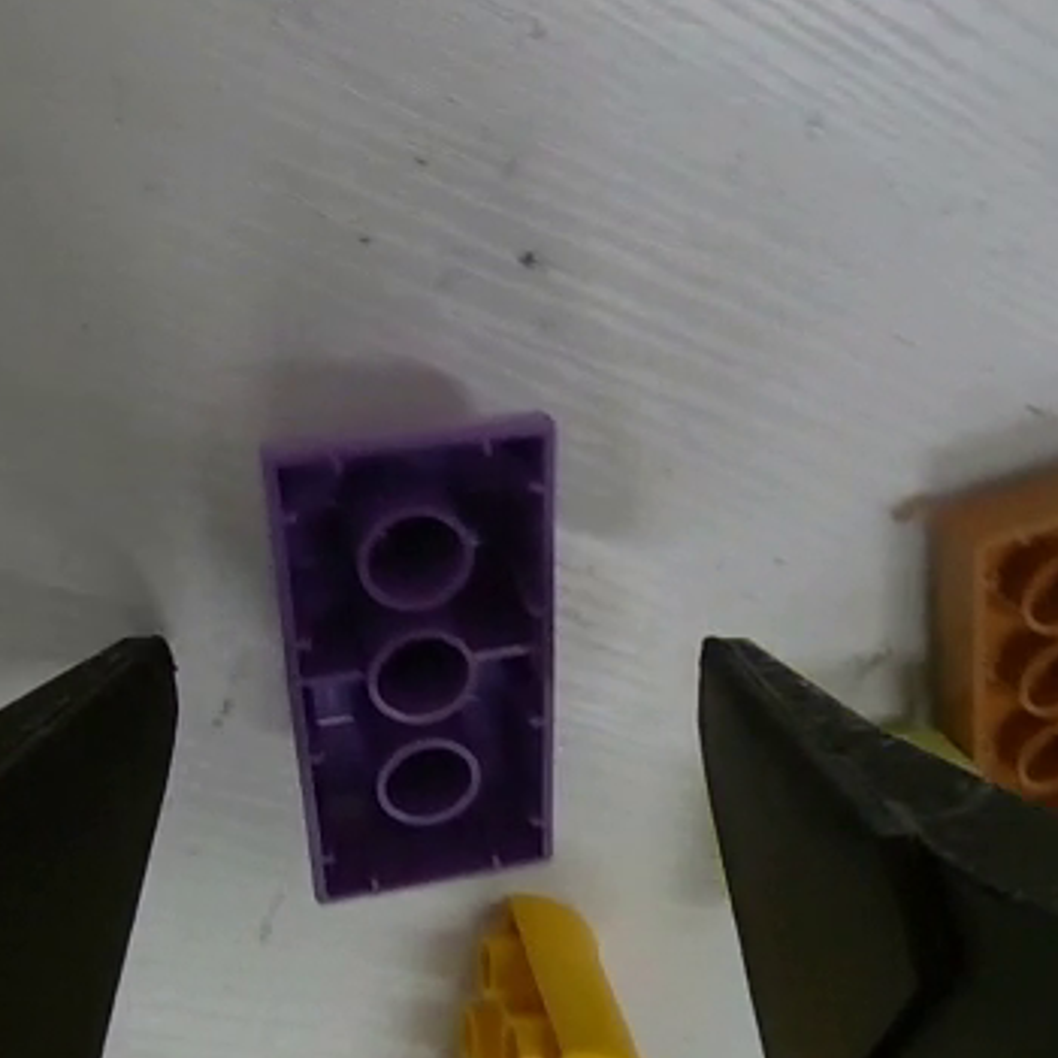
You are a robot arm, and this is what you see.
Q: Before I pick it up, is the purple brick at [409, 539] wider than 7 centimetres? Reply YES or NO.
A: NO
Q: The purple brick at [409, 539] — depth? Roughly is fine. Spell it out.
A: fourteen centimetres
